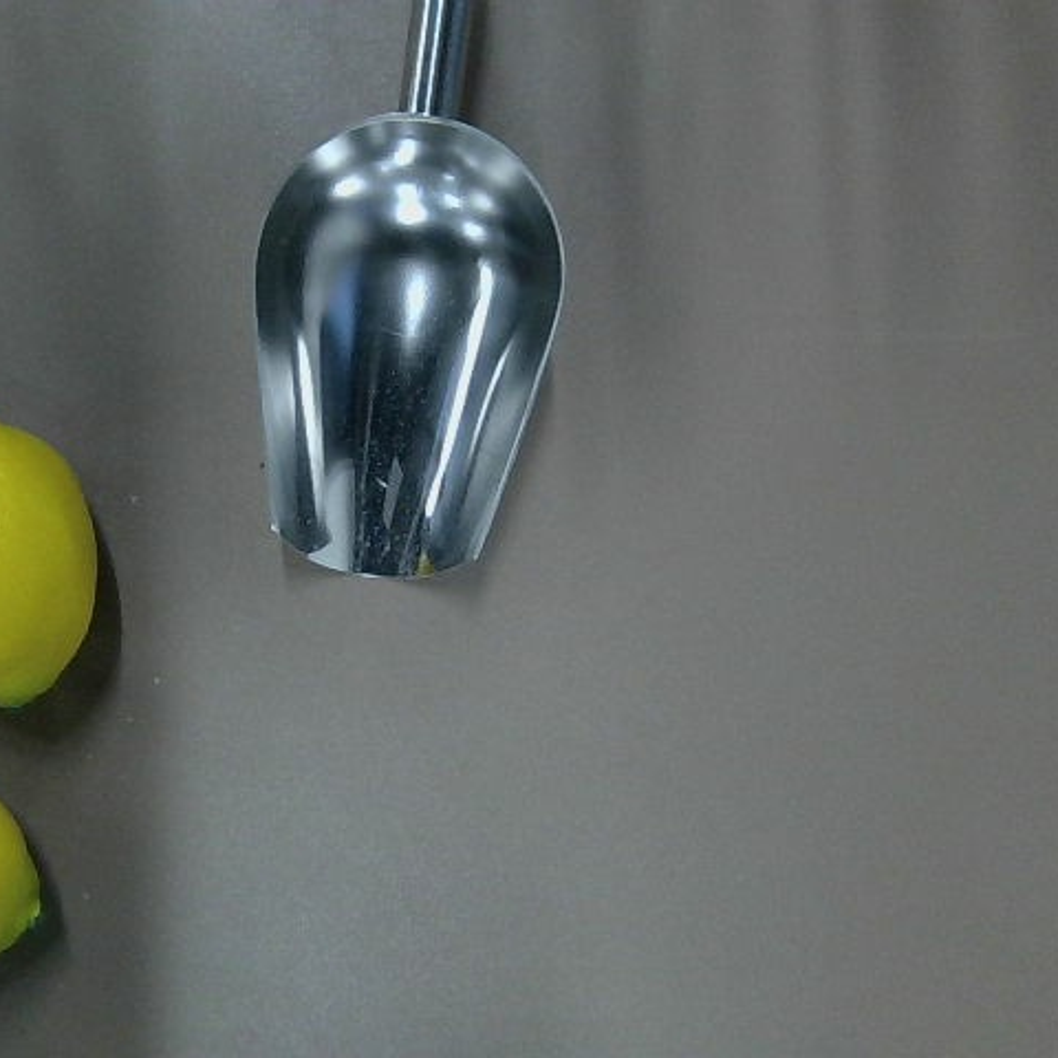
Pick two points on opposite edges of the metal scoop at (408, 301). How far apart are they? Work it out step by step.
True size ≈ 17.2 cm
Opposite edges: (408, 45), (408, 576)
Apparent size = 576 − 45 = 531 px
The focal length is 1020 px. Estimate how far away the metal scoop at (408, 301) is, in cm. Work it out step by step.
Depth = focal length × true size ÷ apparent size = 1020 × 17.2 ÷ 531 = 33.0 cm
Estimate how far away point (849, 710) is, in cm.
37.4
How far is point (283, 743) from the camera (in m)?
0.364
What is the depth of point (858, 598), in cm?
37.3
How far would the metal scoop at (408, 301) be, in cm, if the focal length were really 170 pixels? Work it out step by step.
Depth = focal length × true size ÷ apparent size = 170 × 17.2 ÷ 531 = 5.5 cm
